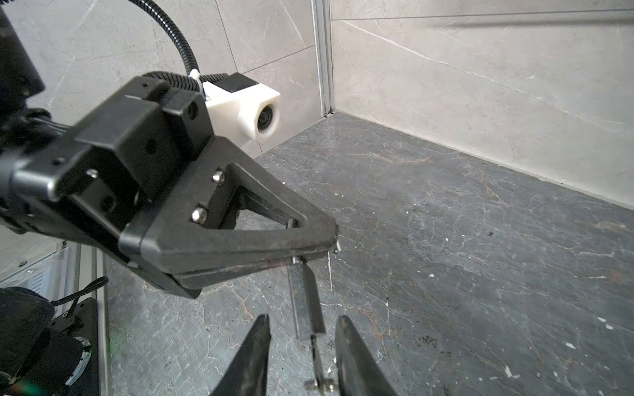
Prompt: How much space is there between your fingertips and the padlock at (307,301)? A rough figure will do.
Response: About 1 cm.

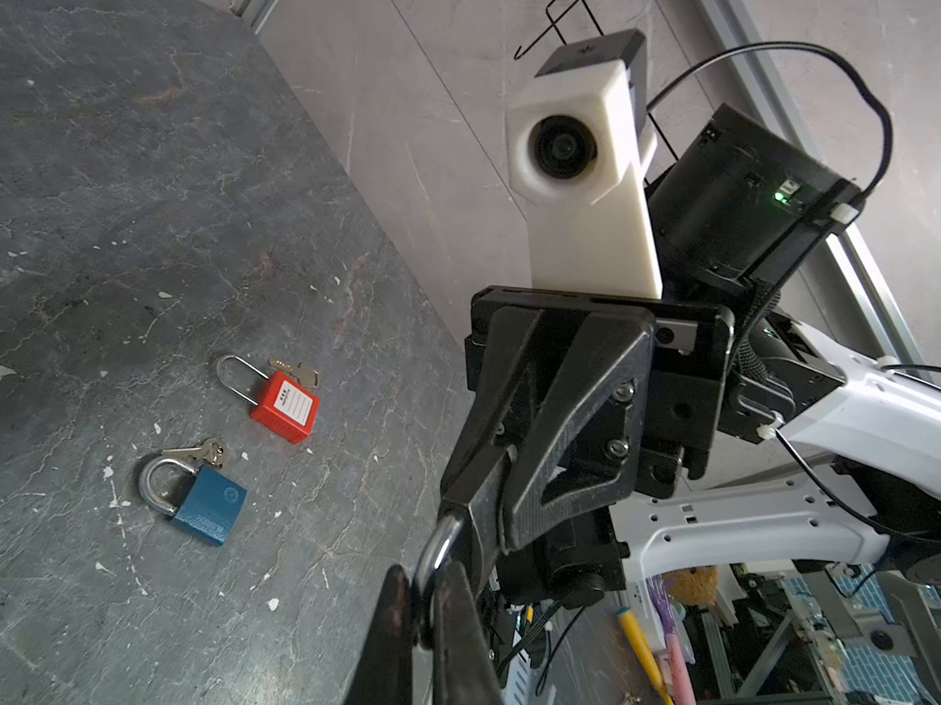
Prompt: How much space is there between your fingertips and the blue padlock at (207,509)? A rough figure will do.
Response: About 22 cm.

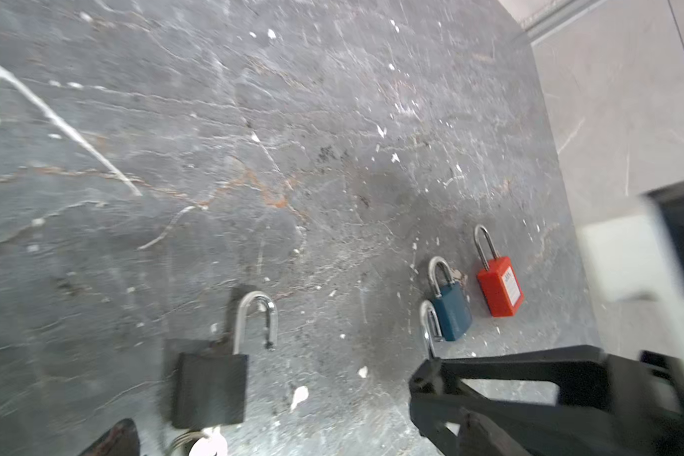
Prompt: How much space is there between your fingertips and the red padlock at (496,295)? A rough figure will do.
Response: About 30 cm.

